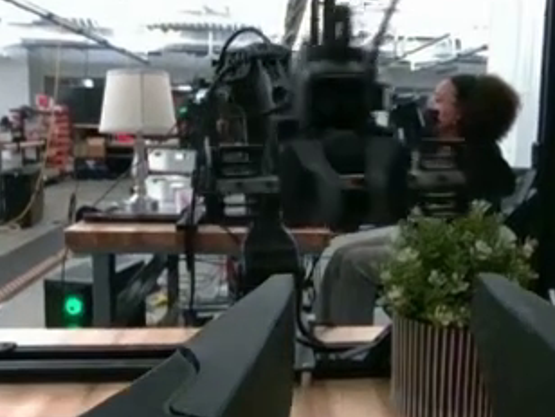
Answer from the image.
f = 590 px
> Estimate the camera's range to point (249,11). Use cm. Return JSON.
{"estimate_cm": 512.5}
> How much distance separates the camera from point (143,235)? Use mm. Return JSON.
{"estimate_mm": 1737}
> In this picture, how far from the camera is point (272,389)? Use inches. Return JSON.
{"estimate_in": 3.2}
